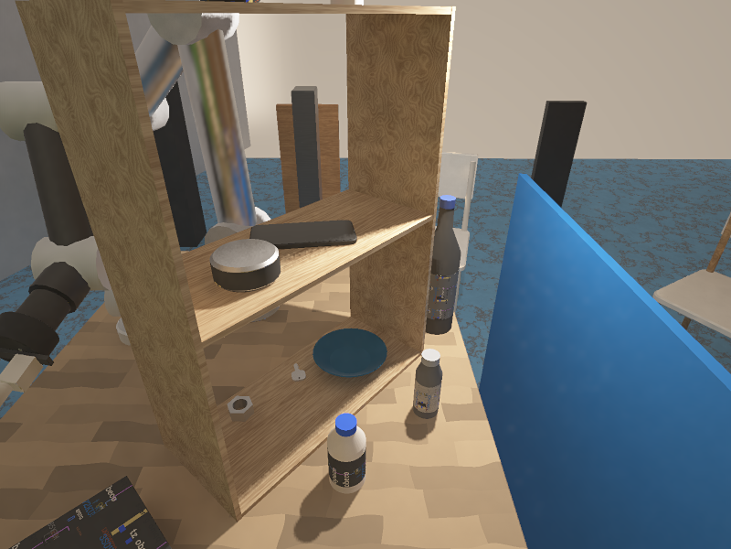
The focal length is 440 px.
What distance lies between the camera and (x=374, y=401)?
80.5cm

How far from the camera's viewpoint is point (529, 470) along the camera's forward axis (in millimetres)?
1126

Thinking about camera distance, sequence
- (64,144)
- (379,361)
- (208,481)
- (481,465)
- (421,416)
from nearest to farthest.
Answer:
(64,144) < (208,481) < (481,465) < (421,416) < (379,361)

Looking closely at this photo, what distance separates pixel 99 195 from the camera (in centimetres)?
46.3

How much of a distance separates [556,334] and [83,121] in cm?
92.0

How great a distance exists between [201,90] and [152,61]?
115 mm

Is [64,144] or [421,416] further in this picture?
[421,416]

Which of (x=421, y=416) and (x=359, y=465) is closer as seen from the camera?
(x=359, y=465)

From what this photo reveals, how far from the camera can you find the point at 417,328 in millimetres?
888

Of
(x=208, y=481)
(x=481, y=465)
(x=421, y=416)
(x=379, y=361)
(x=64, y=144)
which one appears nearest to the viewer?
(x=64, y=144)

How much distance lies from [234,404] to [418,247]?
1.393ft

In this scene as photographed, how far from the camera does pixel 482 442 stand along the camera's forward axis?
0.73 metres

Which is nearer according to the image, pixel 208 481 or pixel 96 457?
pixel 208 481

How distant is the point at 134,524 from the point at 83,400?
34.8cm

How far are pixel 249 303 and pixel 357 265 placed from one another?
0.43 m

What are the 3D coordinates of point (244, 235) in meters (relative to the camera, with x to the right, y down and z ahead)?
(-0.186, -0.060, 0.681)

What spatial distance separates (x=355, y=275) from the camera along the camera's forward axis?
0.95 meters

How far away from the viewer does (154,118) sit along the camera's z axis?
3.109 feet

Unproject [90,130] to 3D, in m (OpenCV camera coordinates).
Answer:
(-0.256, -0.133, 0.412)

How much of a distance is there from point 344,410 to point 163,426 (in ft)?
0.95

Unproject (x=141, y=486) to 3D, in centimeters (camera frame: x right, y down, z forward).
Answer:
(-33.2, 31.4, 65.8)

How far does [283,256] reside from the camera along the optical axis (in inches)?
24.53

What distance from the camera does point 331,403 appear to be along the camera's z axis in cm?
79.0
